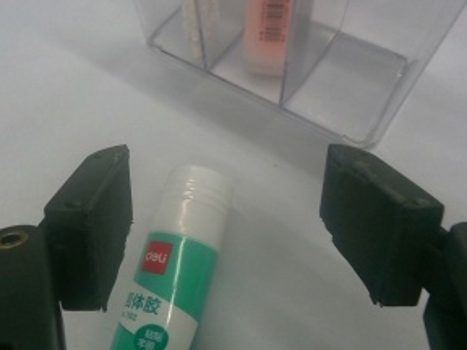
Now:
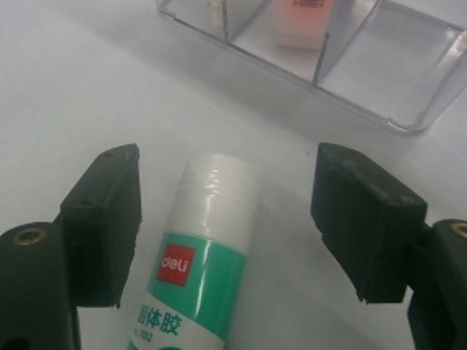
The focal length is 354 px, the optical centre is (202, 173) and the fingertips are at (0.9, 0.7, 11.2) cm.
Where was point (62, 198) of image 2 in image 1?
[47, 201]
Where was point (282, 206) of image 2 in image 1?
[253, 211]
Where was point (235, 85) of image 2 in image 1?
[213, 107]
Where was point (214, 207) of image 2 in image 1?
[189, 209]
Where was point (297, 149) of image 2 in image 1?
[266, 163]
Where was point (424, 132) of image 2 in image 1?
[374, 146]
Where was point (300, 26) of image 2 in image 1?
[266, 57]
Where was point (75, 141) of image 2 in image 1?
[73, 157]
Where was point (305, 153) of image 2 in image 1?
[273, 165]
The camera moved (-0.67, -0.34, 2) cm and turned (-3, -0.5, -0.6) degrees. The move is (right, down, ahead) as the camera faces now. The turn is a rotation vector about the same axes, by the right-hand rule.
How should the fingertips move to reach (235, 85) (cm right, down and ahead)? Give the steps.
Same point in image 1: (213, 107)
Lens distortion: small
Without the rotation = (213, 107) rotated by (3, 0.5, 0.6) degrees = (217, 88)
Parallax in x = 217 - 235 = -18 px
Pixels from centre = 217 - 202 = 15 px
Depth = (focal length × move right - pixels from centre × move ahead) / parallax = (354 × (-0.67) - 15 × 2) / (-18) = (-237.18 - 30) / (-18) = -267.18 / (-18) = 14.8 cm
Right of the camera = (x - centre x) × depth / focal length = (235 - 202) × 14.8 / 354 = 1.4 cm
Down from the camera = (y - centre y) × depth / focal length = (85 - 173) × 14.8 / 354 = -3.7 cm
Offset = (right, down, depth) - fingertips = (1.4, -3.7, 14.8) - (0.9, 0.7, 11.2) = (0.5, -4.4, 3.6) cm
Between the fingers? no
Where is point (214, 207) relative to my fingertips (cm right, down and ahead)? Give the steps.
Same point in image 1: (189, 209)
Lens distortion: small
Without the rotation = (189, 209) rotated by (3, 0.5, 0.6) degrees = (192, 190)
Parallax in x = 192 - 214 = -22 px
Pixels from centre = 192 - 202 = -10 px
Depth = (focal length × move right - pixels from centre × move ahead) / parallax = (354 × (-0.67) - (-10) × 2) / (-22) = (-237.18 - (-20)) / (-22) = -217.18 / (-22) = 9.9 cm
Right of the camera = (x - centre x) × depth / focal length = (214 - 202) × 9.9 / 354 = 0.3 cm
Down from the camera = (y - centre y) × depth / focal length = (207 - 173) × 9.9 / 354 = 1.0 cm
Offset = (right, down, depth) - fingertips = (0.3, 1.0, 9.9) - (0.9, 0.7, 11.2) = (-0.6, 0.3, -1.3) cm
Between the fingers? yes
